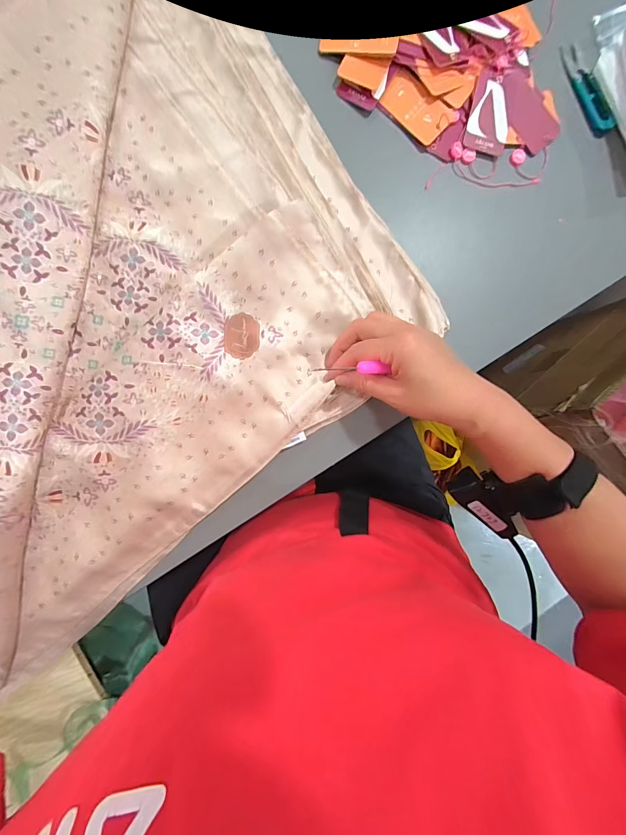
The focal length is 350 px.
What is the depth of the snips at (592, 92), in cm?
38.0
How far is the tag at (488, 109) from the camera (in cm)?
37.3
